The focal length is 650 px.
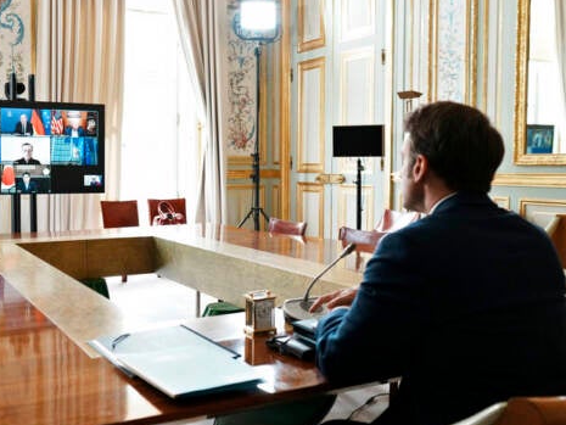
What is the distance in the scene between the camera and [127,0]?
6270 mm

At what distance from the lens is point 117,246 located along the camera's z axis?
3354 millimetres

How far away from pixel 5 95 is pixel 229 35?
2396 millimetres

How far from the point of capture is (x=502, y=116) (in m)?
4.66

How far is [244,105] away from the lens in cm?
684

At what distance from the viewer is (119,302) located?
15.8ft

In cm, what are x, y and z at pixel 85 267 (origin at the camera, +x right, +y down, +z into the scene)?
(-102, 28, 326)

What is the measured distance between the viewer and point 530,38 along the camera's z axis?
450cm

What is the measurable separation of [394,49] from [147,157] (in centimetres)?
266

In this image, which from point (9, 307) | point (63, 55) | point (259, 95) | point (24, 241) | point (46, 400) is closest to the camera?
point (46, 400)

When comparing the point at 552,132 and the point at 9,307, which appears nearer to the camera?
the point at 9,307

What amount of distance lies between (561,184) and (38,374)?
12.8 ft

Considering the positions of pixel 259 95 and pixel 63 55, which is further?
pixel 259 95

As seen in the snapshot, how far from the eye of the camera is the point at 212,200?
6569 millimetres

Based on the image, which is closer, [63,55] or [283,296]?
[283,296]

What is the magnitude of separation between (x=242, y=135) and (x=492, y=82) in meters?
2.85

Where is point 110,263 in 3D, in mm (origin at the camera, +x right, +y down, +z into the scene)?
(-907, 269, 3331)

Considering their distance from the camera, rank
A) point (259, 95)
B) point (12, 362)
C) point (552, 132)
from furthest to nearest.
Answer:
point (259, 95) → point (552, 132) → point (12, 362)

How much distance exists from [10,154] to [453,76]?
323 cm

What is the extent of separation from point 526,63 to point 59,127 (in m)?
3.18

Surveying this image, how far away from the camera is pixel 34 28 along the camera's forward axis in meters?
5.58

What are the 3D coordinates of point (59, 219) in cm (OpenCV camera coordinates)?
(-200, 7, 563)

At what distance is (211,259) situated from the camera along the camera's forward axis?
2891 millimetres
